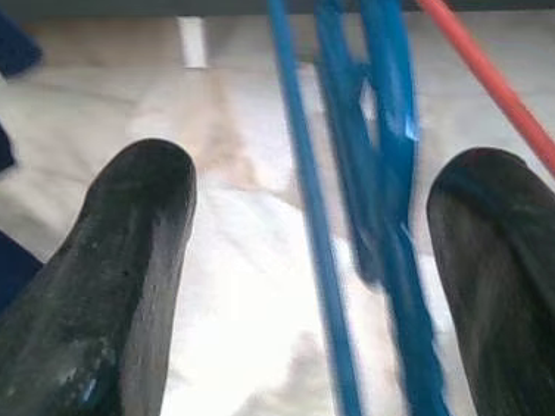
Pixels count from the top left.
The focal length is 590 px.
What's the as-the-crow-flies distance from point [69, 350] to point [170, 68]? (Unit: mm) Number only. 1049
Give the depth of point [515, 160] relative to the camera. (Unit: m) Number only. 0.093
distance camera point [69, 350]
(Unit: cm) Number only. 5.8
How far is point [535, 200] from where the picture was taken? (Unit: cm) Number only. 8.0
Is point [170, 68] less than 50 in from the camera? yes
